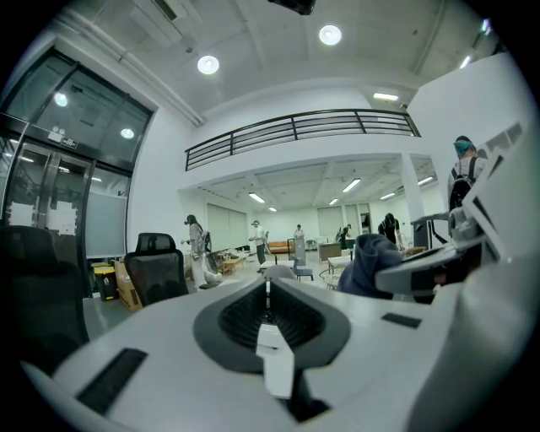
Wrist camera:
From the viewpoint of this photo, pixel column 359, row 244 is 0.14 metres away.
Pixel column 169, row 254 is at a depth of 0.93 metres.
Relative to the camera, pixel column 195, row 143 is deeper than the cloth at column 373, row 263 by 3.16 metres.
